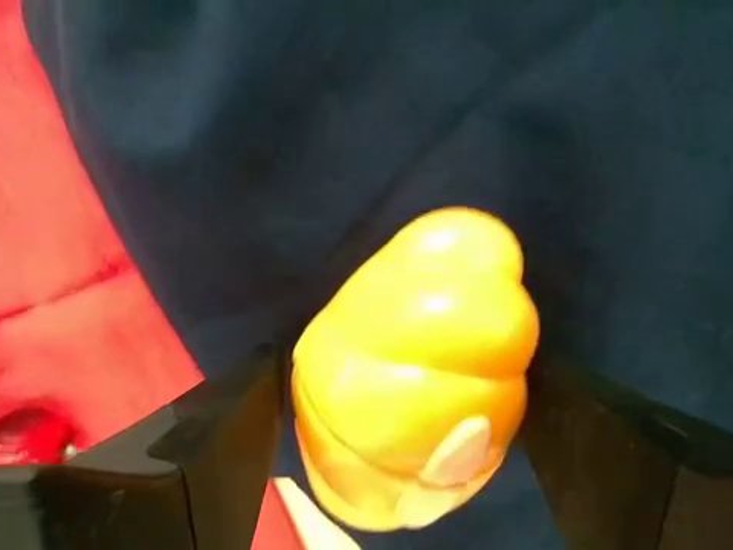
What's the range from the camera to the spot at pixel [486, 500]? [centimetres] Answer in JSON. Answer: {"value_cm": 12.9}
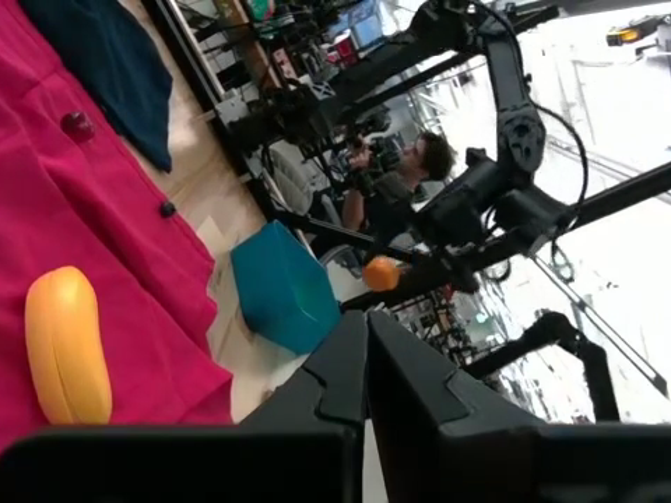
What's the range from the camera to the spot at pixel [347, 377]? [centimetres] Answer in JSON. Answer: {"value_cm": 7.1}
